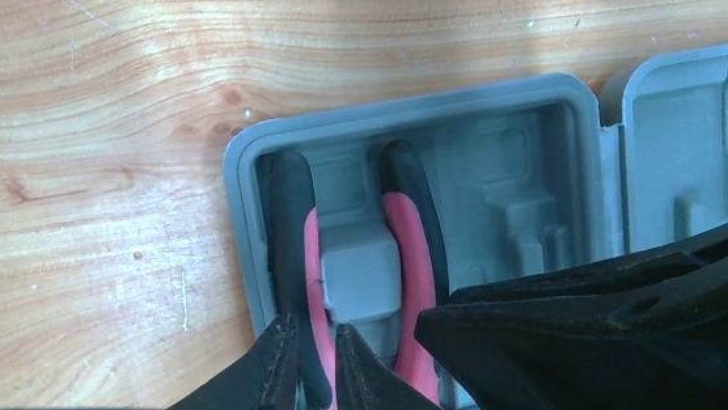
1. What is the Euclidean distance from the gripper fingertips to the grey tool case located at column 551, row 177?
About 10.2 cm.
